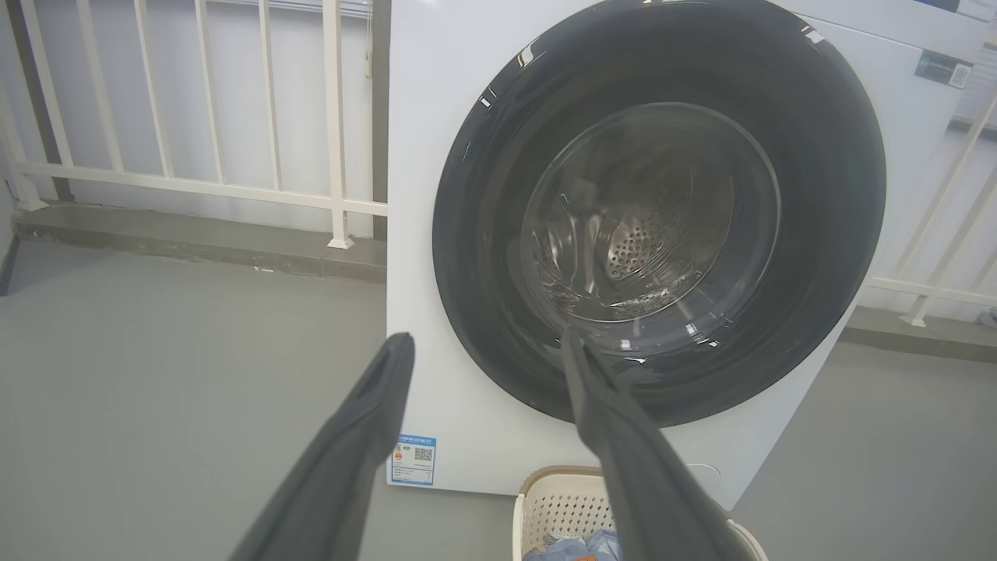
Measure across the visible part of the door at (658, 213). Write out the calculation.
True span ≈ 44.4 cm
Endpoints: (434, 213), (882, 213)
Span in pixels = 882 - 434 = 448 px
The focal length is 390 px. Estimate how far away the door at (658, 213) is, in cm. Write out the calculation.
Depth = focal length * true span / span in pixels = 390 * 44.4 / 448 = 38.7 cm
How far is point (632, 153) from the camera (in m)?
0.407
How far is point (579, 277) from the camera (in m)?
0.476
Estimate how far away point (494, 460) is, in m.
0.549
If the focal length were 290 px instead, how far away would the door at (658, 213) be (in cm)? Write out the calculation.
Depth = focal length * true span / span in pixels = 290 * 44.4 / 448 = 28.7 cm
